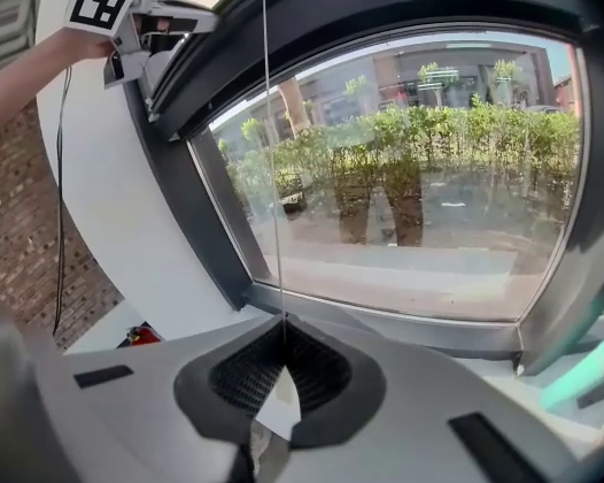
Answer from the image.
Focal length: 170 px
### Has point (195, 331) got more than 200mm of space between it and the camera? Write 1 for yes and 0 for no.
1

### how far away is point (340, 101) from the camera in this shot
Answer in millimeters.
261

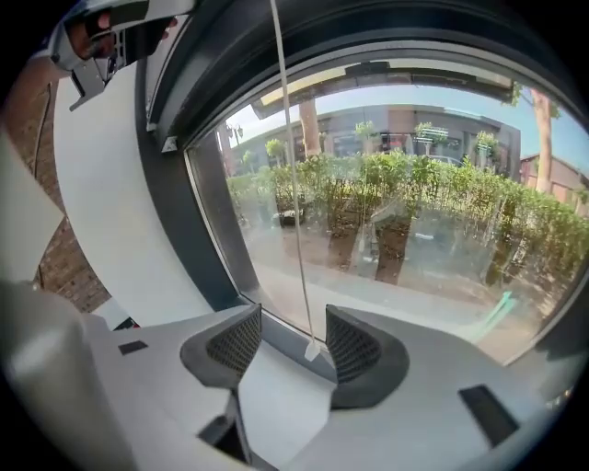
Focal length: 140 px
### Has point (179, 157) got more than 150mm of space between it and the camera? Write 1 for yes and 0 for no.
1

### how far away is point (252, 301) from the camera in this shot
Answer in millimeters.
502

